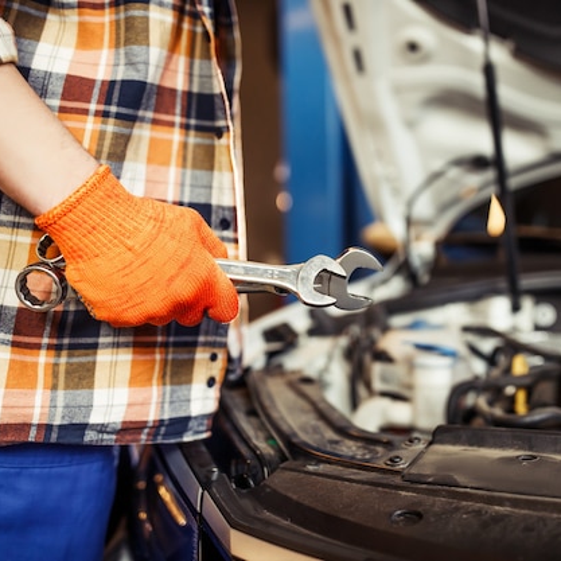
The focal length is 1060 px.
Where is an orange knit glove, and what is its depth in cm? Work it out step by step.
Location: (140, 257)
Edges: (51, 209), (237, 311)
Apparent size = √((237 − 51)² + (311 − 209)²) = 212 px
Real size ≈ 14.0 cm
Depth = focal length × real size ÷ apparent size = 1060 × 14.0 ÷ 212 = 70.0 cm
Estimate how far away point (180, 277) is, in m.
0.71
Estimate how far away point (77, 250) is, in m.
0.69
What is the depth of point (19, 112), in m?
0.68
